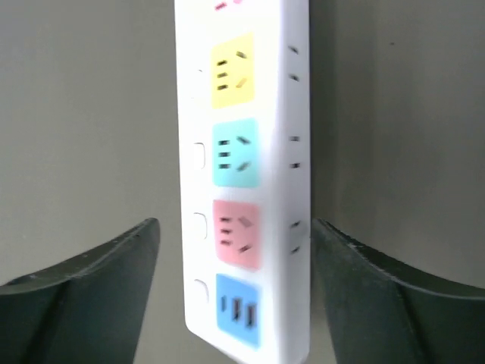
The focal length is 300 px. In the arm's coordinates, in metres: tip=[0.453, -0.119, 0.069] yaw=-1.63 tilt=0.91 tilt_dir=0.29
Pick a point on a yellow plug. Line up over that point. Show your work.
Yellow plug: at (231, 57)
Where the gripper would land: (239, 223)
Error right in the picture ≈ -0.004 m
Error up in the picture ≈ 0.085 m
Picture right, in the arm's axes = (cos(yaw), sin(yaw)) = (cos(-1.63), sin(-1.63)) = (-0.059, -0.998)
Picture up, in the arm's axes = (-sin(yaw), cos(yaw)) = (0.998, -0.059)
Move = error right × picture right + error up × picture up = -0.004 × (-0.059, -0.998) + 0.085 × (0.998, -0.059) = (0.085, -0.001) m
Target = tip + move = (0.453, -0.119) + (0.085, -0.001) = (0.538, -0.120) m
Length of the move = √(0.085² + (-0.001)²) = 0.085 m
Lined up before moving (within 0.02 m)? 0.085 ≥ 0.02, so no
